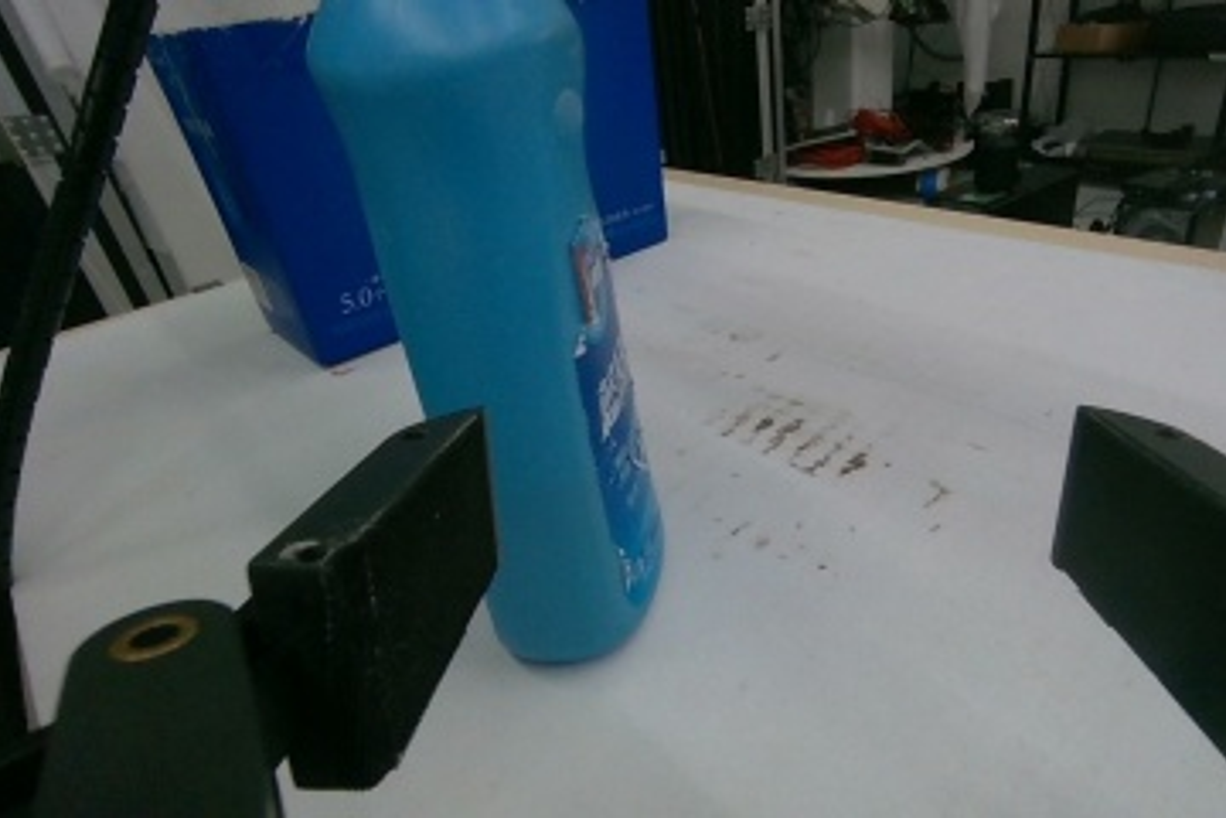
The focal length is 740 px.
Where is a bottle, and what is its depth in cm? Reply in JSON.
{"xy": [444, 76], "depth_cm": 13.2}
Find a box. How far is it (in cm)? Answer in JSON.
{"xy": [1081, 39], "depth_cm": 263.7}
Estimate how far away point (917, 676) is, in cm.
19.2
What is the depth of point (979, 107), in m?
3.053
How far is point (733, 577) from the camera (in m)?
0.229
